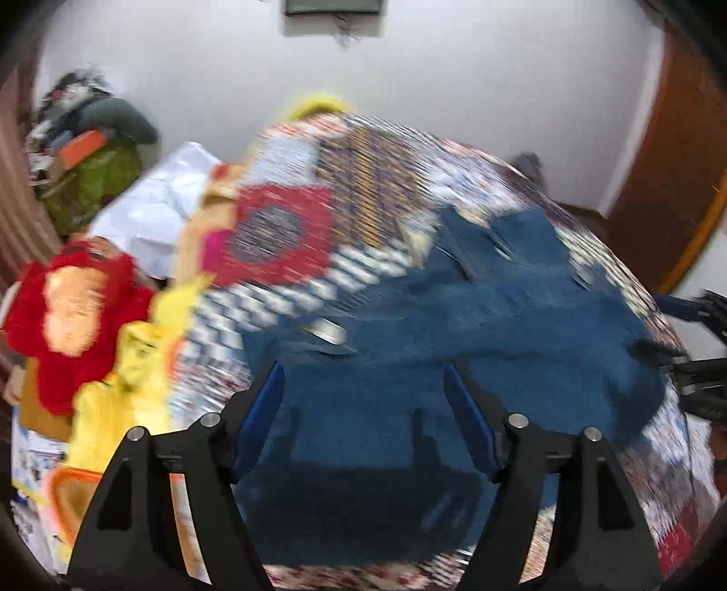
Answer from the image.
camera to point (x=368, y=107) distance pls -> 106 cm
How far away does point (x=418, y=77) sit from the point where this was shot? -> 95 cm
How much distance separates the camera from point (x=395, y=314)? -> 23 cm
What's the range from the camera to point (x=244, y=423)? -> 7 cm
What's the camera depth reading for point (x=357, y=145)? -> 46 cm
